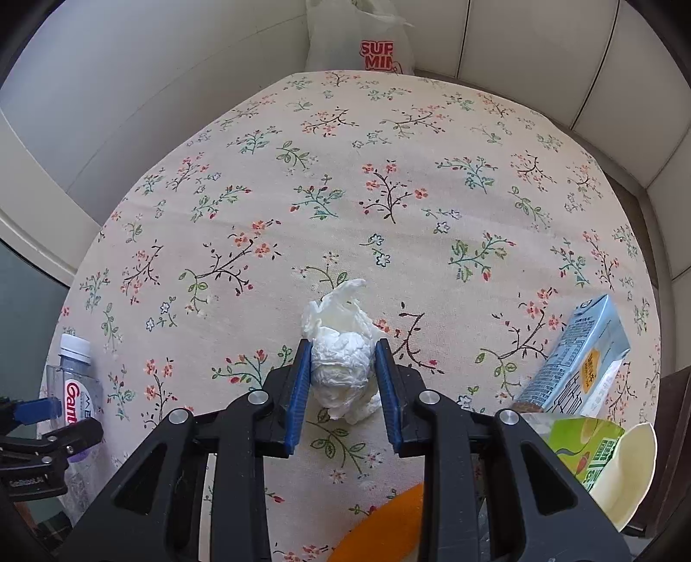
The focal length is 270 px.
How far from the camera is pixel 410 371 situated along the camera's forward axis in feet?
0.30

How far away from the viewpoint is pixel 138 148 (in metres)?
0.30

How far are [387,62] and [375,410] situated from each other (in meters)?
0.73

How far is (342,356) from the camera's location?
109mm

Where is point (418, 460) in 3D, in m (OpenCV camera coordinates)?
(0.039, 0.097, 0.117)

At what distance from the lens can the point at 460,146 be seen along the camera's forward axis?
0.674 feet

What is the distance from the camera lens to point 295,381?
8.7 centimetres

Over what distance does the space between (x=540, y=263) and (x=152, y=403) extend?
0.956 ft

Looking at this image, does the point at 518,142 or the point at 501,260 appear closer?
the point at 501,260

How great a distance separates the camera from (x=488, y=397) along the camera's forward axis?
127 mm

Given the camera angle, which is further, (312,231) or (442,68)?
(442,68)

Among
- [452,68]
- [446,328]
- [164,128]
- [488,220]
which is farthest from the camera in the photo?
[452,68]

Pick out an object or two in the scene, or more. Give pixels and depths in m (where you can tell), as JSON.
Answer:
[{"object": "table stand pale wall panels", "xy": [539, 39]}, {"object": "cream tablecloth", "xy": [432, 143], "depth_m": 0.207}]

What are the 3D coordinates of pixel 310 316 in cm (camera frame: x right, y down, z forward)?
(-1.6, 1.5, 12.0)

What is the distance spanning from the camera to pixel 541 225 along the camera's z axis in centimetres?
16.9

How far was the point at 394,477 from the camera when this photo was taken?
114 millimetres

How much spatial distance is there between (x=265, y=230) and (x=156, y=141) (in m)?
0.37

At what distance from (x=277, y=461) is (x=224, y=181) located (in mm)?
218
